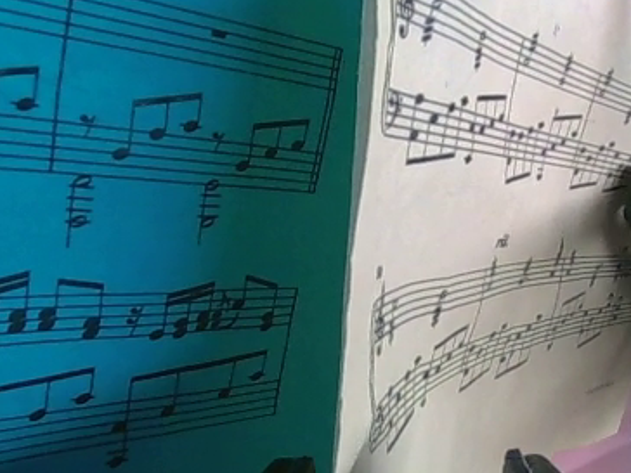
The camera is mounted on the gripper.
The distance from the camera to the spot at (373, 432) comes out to 117 millimetres.
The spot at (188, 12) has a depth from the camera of 89 millimetres.
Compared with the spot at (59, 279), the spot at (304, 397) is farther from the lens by 30 millimetres.
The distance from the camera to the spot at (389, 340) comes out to 120 millimetres.
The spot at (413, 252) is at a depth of 121 millimetres.
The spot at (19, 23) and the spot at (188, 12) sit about 19 millimetres from each other.
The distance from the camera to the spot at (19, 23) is 80 millimetres.
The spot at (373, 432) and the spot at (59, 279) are 57 millimetres apart.
